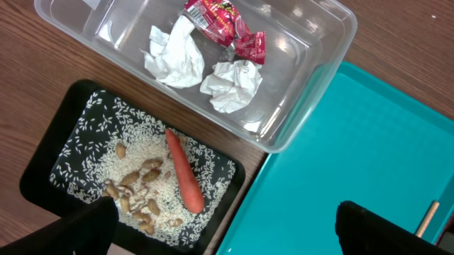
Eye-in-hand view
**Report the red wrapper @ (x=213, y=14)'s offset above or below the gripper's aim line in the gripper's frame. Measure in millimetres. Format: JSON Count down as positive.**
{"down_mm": -74}

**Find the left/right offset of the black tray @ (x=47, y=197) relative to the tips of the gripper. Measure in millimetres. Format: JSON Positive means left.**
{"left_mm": 271}

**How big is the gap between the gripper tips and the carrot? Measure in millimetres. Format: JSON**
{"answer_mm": 245}

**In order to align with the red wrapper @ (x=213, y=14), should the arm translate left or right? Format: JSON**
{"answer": "left"}

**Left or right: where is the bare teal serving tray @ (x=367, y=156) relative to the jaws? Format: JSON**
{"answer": "right"}

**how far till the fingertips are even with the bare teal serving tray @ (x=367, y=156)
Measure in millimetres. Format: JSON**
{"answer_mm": 240}

